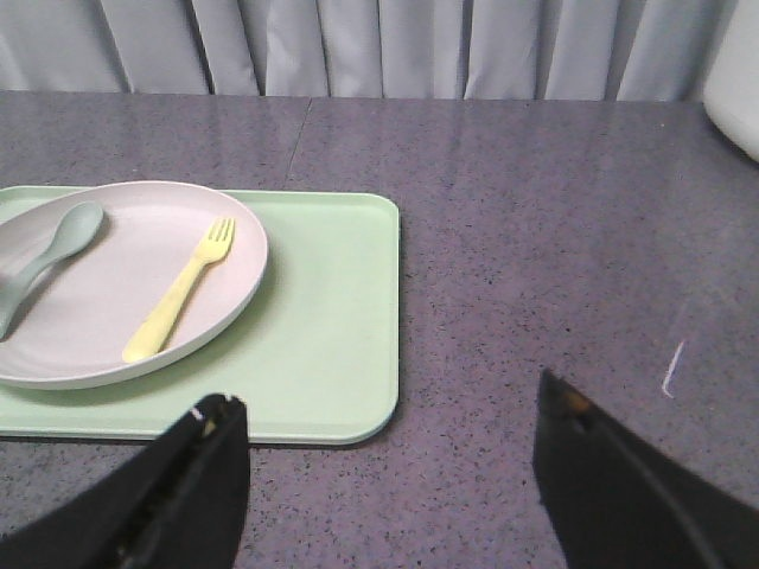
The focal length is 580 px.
Q: Would a small rightward step of the gripper, as seen by the wrist camera, shrink its side-to-side gap to the grey-green spoon at <77, 228>?
A: no
Q: Which way, right or left, is the wrong direction to pan the camera to centre the grey-green spoon at <77, 228>?
A: right
